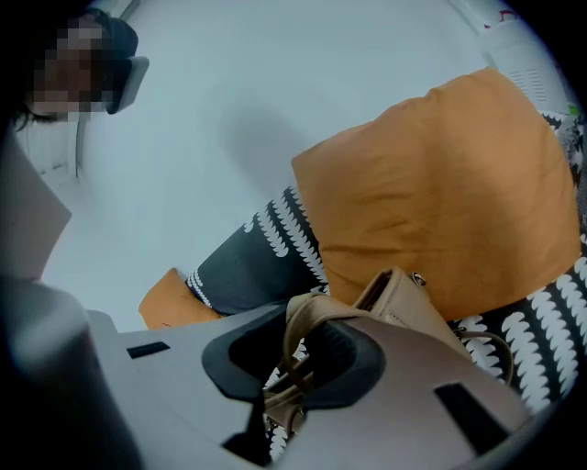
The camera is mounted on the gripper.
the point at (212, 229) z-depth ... 58.6 cm
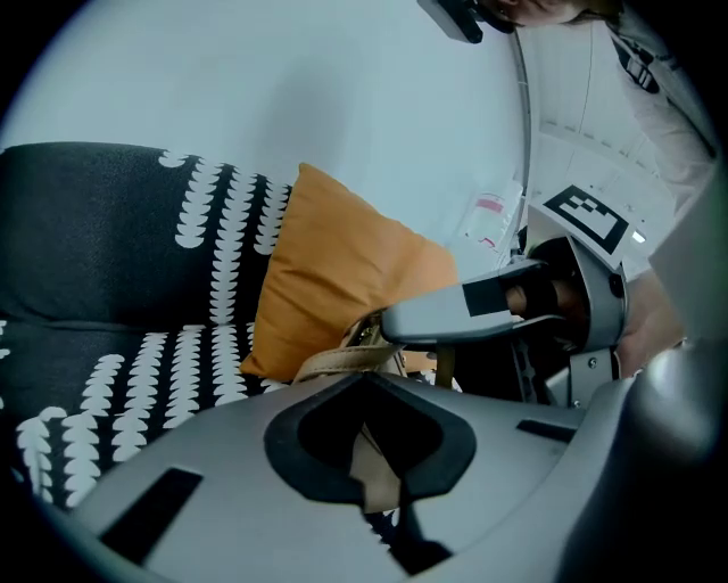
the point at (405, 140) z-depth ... 51.7 cm
